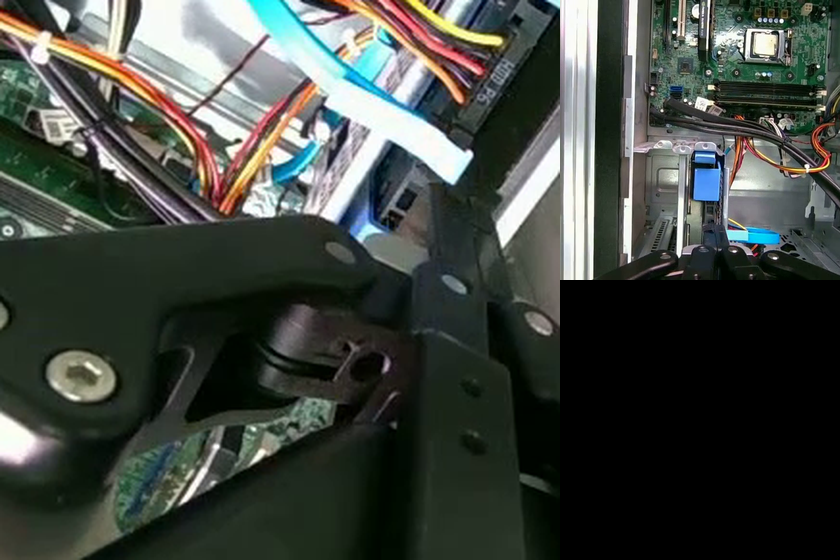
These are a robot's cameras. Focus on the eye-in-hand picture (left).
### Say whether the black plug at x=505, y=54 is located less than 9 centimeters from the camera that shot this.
No

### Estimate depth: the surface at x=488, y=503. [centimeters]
7.4

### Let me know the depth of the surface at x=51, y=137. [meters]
0.314

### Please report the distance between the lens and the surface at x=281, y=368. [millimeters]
111

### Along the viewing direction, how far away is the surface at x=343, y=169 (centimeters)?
21.6

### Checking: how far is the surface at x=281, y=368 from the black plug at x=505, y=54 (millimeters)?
92

